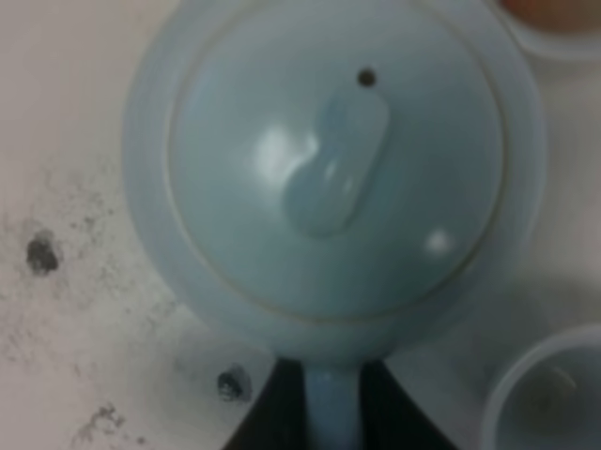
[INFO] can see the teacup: Yes
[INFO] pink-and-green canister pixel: Pink-and-green canister not found
